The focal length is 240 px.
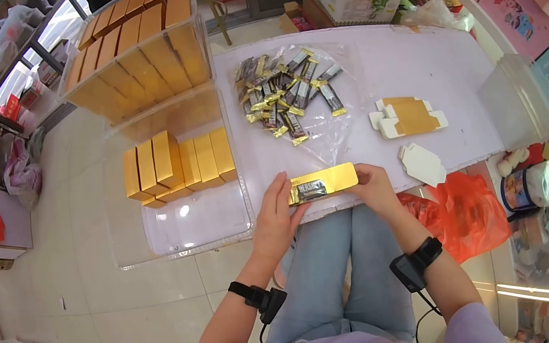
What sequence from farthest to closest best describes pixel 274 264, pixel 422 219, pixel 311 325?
pixel 422 219 > pixel 311 325 > pixel 274 264

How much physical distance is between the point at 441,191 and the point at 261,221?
0.897m

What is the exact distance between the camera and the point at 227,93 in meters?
0.532

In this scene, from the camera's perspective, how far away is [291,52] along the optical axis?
1.788 ft

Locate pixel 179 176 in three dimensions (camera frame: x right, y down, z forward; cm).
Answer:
(-18.4, 0.7, 44.0)

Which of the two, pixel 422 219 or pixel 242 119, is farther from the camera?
pixel 422 219

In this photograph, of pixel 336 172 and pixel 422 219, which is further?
pixel 422 219

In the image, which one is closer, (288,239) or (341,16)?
(288,239)

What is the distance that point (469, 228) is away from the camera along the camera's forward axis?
750 mm

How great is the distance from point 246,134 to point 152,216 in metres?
0.272

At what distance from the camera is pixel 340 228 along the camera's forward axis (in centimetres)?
47.3

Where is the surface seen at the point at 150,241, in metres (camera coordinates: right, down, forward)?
(-0.274, 0.145, 0.456)

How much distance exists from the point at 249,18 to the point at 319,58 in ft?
3.436

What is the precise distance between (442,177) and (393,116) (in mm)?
177

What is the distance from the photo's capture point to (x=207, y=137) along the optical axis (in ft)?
1.511

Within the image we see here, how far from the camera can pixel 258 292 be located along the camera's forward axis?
36.3 cm

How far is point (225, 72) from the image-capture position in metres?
0.553

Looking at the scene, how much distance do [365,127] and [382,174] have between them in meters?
0.138

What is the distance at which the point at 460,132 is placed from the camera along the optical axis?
48.3cm

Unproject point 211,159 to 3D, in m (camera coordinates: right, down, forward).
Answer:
(-0.120, -0.025, 0.443)

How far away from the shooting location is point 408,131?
469 millimetres

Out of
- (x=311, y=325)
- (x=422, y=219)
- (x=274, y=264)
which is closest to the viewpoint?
(x=274, y=264)

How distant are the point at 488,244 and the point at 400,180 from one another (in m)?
0.728
